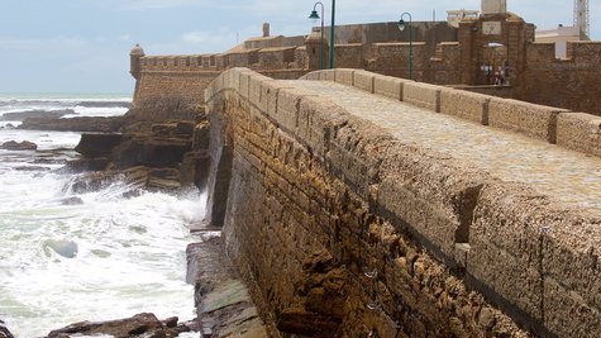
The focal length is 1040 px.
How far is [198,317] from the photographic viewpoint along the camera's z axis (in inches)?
548

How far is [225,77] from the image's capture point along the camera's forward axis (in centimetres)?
2282

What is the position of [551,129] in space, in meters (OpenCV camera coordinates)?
(2.55, -0.40, 10.71)

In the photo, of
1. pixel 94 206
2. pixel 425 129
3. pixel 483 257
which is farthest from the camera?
pixel 94 206

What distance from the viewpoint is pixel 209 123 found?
27.4 m

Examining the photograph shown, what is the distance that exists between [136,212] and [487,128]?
13.6m

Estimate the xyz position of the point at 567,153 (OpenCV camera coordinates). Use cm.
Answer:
(247, -14, 974)

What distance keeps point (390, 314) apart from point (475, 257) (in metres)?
1.58

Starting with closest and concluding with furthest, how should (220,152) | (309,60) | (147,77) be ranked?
(220,152) < (309,60) < (147,77)

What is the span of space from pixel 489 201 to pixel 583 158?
4.64 metres

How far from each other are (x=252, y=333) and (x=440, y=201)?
6595 mm

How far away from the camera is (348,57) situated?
1238 inches

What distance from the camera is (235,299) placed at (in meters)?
13.5

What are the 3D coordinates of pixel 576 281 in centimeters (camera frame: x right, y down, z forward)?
(103, 42, 395)

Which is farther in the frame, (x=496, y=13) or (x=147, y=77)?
(x=147, y=77)

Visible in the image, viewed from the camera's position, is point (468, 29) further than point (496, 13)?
No

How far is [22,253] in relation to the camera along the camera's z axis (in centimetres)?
1914

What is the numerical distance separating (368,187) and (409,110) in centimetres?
710

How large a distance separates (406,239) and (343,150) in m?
2.17

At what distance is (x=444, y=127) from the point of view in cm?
1188

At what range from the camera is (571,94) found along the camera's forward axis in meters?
28.4

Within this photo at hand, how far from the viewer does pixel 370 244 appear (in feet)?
23.5

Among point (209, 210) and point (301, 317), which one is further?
point (209, 210)
